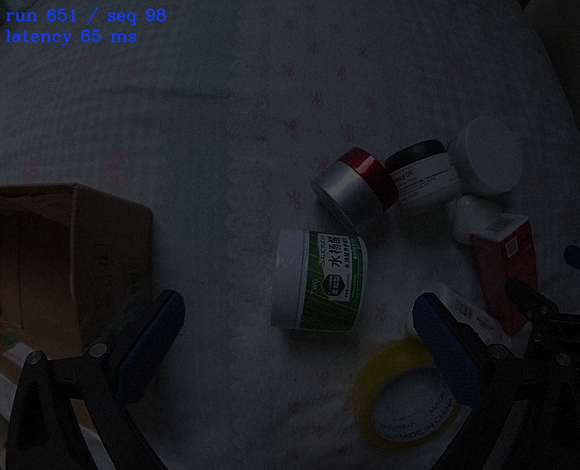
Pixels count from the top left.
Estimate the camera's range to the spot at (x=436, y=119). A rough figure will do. 213 millimetres from the camera.
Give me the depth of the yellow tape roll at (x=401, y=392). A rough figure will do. I'd say 204 millimetres.
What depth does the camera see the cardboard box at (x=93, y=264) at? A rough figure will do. Maybe 134 millimetres.
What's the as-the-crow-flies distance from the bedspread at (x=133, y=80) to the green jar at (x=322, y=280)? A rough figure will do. It's about 271 millimetres.
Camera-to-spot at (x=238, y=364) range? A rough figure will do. That's 211 millimetres.
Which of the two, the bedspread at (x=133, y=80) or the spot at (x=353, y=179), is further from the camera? It would be the bedspread at (x=133, y=80).
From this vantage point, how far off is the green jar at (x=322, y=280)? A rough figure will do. That's 151 millimetres.
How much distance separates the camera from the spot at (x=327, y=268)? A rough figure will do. Its depth is about 153 millimetres.
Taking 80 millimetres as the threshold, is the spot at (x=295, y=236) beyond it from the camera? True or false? True.
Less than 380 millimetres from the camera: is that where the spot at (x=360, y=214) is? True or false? True.
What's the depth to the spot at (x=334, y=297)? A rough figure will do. About 151 millimetres.
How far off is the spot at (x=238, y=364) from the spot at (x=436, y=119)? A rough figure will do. Straight line: 286 millimetres.
